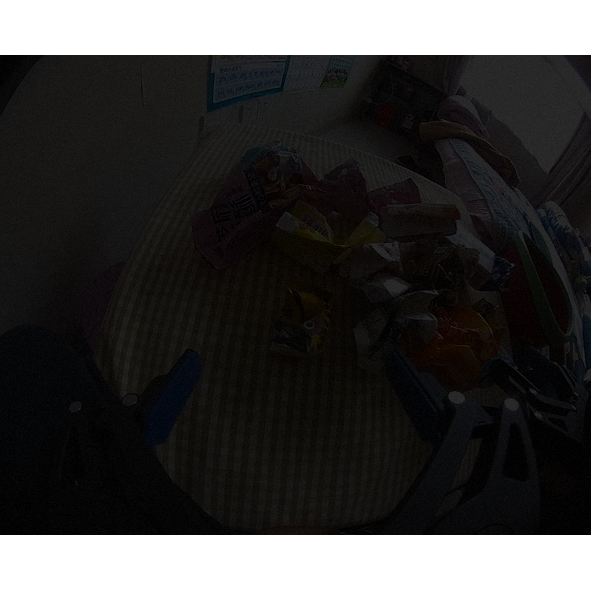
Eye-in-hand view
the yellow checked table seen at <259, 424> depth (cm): 15
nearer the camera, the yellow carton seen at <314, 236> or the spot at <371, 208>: yellow carton seen at <314, 236>
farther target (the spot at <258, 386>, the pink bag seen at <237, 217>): pink bag seen at <237, 217>
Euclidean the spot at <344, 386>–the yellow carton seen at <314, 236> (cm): 12
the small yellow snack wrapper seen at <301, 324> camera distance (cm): 16
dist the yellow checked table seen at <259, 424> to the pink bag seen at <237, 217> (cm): 17
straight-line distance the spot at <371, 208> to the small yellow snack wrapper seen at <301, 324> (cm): 16
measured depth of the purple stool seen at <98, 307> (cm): 35
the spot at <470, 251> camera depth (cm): 19
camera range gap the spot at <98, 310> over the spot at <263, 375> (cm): 18
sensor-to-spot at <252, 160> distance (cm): 24
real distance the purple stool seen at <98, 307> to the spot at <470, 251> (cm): 63
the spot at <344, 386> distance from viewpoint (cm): 17
